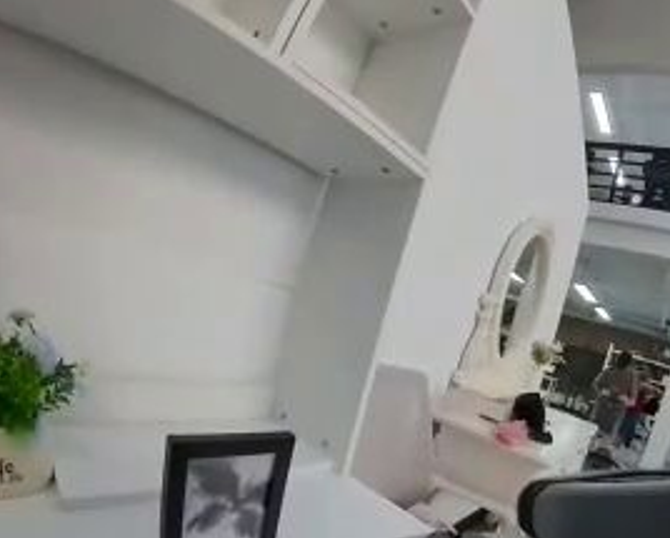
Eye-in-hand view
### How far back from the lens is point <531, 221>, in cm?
The camera is 149.6cm from point <531, 221>.

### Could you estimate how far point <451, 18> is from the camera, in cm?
The camera is 65.3cm from point <451, 18>.

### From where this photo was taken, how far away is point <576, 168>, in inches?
Looks like 74.6in.

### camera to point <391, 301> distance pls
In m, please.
About 0.605m.

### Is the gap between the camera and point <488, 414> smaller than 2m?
Yep

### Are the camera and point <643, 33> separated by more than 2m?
Yep

